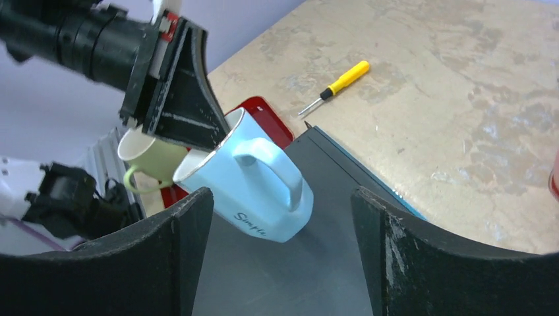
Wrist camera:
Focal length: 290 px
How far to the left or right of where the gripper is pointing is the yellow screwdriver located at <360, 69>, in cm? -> Roughly 13 cm to the right.
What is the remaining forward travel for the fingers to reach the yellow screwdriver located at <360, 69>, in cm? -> The yellow screwdriver located at <360, 69> is 34 cm ahead.
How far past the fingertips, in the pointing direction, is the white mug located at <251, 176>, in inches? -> Looks like 2 in.
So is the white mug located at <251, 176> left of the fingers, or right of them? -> I'd say left.
